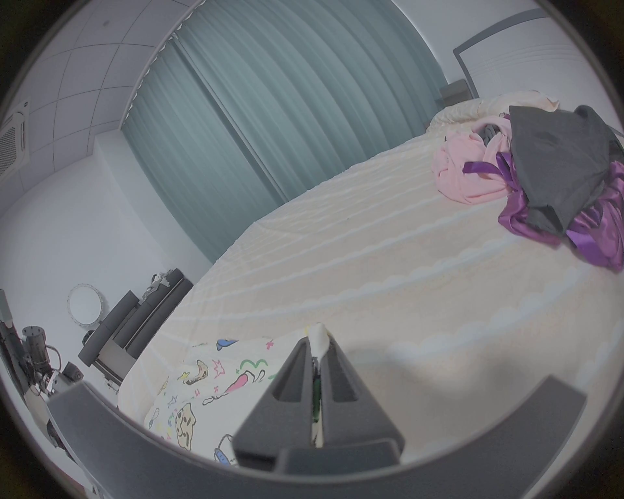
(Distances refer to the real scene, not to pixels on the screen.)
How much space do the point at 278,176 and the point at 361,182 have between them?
1.05 meters

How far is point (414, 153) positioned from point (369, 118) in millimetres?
814

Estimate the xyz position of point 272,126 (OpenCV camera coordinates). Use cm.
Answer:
(-32.5, -101.8, 118.3)

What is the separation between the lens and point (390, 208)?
30.8 cm

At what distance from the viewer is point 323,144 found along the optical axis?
120.9 centimetres

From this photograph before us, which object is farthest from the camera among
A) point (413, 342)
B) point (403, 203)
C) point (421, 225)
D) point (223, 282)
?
point (223, 282)

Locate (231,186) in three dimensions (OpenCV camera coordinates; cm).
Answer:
(-79.9, -63.9, 153.4)

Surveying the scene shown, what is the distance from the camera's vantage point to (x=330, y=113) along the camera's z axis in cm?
106.5

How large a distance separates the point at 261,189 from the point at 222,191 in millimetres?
466

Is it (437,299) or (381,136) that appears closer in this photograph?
(437,299)

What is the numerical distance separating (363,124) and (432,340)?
1.44 metres

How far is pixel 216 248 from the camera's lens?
2.07 meters

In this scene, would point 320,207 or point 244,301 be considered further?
point 320,207

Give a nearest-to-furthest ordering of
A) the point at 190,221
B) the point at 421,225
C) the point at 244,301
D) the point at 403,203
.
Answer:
the point at 421,225 → the point at 403,203 → the point at 244,301 → the point at 190,221

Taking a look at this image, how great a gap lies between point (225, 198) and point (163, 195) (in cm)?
113.7

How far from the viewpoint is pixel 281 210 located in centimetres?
108.3

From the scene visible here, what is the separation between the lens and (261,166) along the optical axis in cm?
139.1

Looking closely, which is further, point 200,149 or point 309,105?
point 200,149

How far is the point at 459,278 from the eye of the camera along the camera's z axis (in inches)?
5.03

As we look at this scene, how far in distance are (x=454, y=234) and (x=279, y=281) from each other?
293mm

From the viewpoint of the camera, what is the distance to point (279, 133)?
3.964 feet

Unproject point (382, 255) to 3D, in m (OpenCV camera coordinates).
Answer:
(0.096, 0.008, 0.220)

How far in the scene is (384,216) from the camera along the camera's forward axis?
0.976 feet
